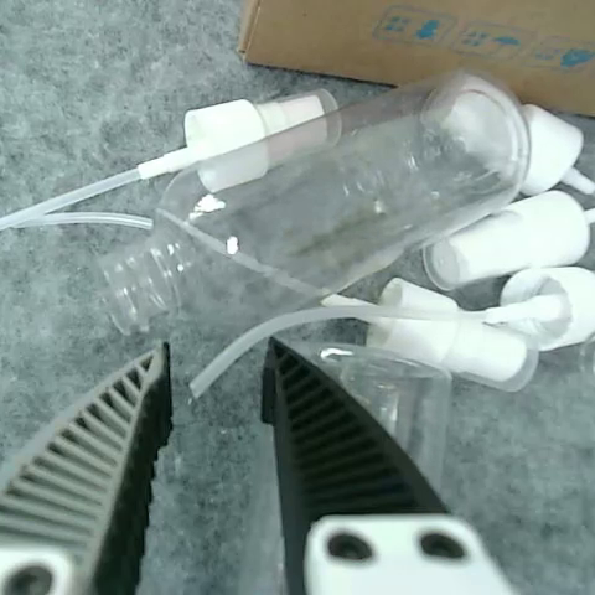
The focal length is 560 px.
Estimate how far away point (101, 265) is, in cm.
16.5
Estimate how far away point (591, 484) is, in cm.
17.2
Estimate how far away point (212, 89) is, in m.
0.184
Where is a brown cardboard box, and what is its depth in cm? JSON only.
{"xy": [383, 40], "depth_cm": 17.5}
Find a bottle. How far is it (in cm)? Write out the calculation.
Location: (284, 220)
Endpoints: (283, 131), (343, 286)
Span in the image = √((343 − 283)² + (286 − 131)²) = 166 px
Actual span ≈ 4.9 cm
Depth = focal length × actual span / span in the image = 560 × 4.9 / 166 = 16.5 cm
